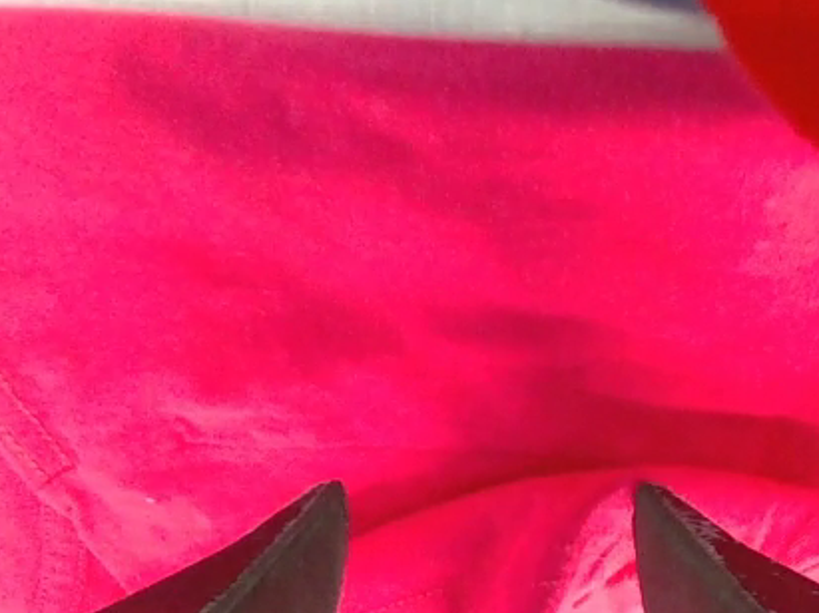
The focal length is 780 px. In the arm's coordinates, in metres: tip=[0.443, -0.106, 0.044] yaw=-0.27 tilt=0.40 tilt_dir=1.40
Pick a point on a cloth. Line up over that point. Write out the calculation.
Cloth: at (206, 269)
Going straight down, the gripper lands at: (490, 441)
Offset right in the picture: about -0.059 m
Offset up in the picture: about 0.038 m
Picture right, in the arm's axes = (cos(yaw), sin(yaw)) = (cos(-0.27), sin(-0.27)) = (0.964, -0.267)
Picture up, in the arm's axes = (-sin(yaw), cos(yaw)) = (0.267, 0.964)
Move = offset right * picture right + offset up * picture up = -0.059 * (0.964, -0.267) + 0.038 * (0.267, 0.964) = (-0.047, 0.052) m
Target = tip + move = (0.443, -0.106) + (-0.047, 0.052) = (0.396, -0.054) m
Length of the move = sqrt((-0.047)^2 + 0.052^2) = 0.070 m
Already lined up (within 0.02 m)? 0.070 >= 0.02, so no
